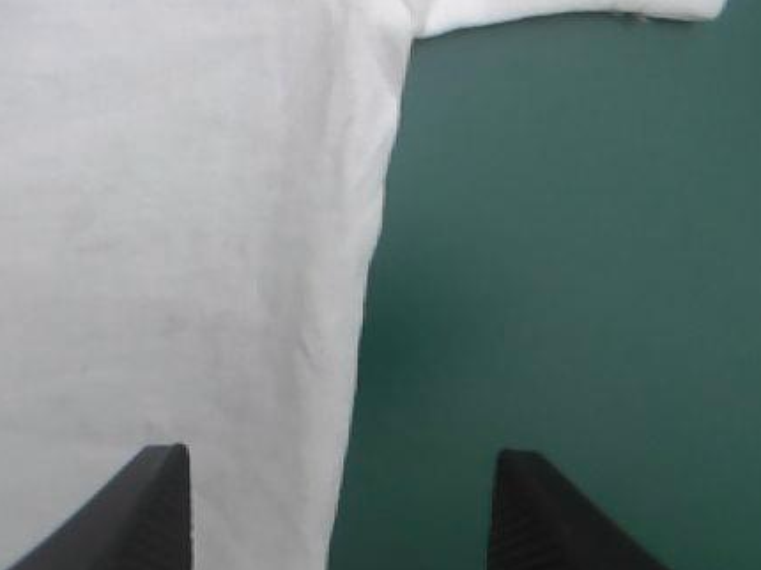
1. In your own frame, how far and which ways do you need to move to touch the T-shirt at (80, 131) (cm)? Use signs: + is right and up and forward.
(-4.7, 4.2, 5.5)
